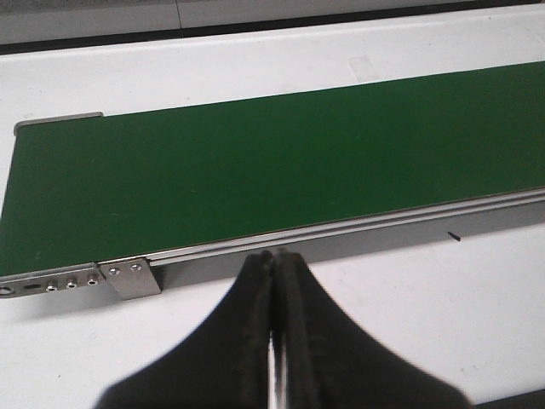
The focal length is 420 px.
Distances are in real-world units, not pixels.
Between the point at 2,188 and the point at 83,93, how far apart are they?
14.5cm

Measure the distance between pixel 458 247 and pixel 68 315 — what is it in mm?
356

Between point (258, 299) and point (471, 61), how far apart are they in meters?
0.565

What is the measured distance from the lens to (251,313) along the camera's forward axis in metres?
0.085

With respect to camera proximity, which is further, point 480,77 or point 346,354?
point 480,77

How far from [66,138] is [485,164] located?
37.1 cm

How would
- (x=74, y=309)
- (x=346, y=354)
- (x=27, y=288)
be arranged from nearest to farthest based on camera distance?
1. (x=346, y=354)
2. (x=27, y=288)
3. (x=74, y=309)

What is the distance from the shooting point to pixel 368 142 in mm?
381

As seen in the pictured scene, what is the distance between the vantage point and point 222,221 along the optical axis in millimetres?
331

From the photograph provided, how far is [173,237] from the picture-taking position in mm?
323

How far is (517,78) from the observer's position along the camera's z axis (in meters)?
0.432

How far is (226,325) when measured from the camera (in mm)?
80

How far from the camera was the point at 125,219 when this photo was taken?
331mm

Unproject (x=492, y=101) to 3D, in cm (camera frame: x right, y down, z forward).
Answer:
(21.5, -8.2, 41.2)

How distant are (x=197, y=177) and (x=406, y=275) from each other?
209mm

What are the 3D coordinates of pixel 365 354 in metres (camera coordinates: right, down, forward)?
(0.015, 0.028, 0.070)

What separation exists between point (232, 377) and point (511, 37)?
0.663 metres

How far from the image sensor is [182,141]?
14.87 inches

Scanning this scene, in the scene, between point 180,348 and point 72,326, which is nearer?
point 180,348

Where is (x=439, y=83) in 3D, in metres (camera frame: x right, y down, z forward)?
(0.169, -0.104, 0.426)

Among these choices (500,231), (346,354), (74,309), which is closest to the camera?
(346,354)

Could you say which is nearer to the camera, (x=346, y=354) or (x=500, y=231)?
(x=346, y=354)

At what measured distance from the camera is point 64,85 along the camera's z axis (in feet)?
1.673
